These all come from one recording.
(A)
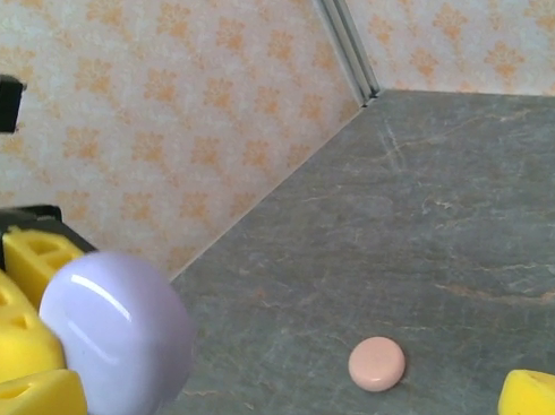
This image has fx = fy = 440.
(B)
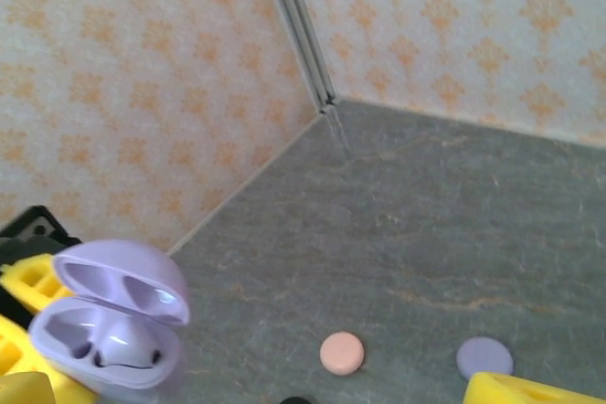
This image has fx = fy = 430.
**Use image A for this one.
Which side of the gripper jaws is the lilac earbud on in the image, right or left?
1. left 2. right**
1

